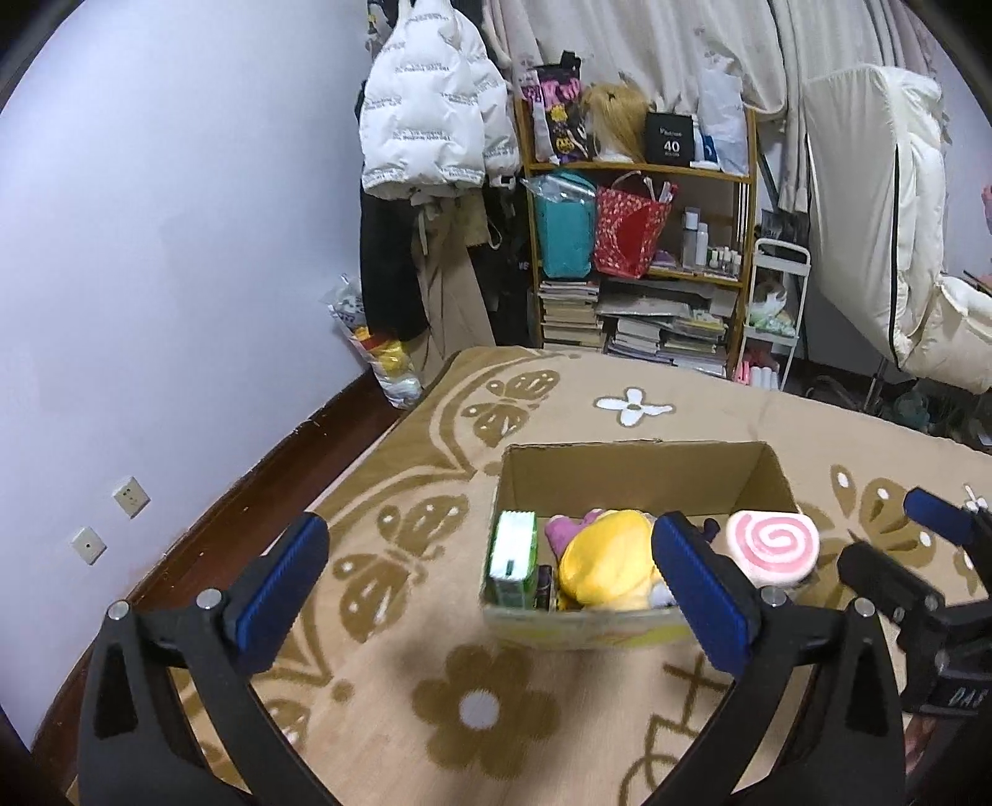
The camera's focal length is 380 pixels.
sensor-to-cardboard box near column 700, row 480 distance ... 0.317 m
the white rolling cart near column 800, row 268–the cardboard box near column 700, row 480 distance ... 0.968 m
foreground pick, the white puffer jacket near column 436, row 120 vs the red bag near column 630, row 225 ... the white puffer jacket
